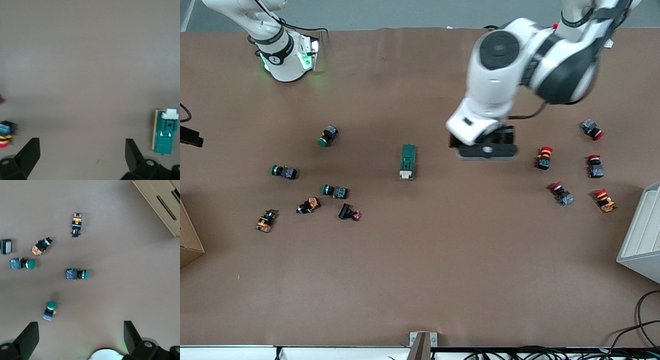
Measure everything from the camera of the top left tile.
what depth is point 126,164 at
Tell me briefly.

Point 126,164 sits 17 inches from the camera.

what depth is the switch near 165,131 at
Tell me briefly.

The switch near 165,131 sits 15 inches from the camera.

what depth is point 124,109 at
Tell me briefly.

Point 124,109 sits 17 inches from the camera.

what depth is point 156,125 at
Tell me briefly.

Point 156,125 sits 16 inches from the camera.

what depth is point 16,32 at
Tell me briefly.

Point 16,32 sits 17 inches from the camera.

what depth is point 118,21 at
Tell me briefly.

Point 118,21 sits 16 inches from the camera.

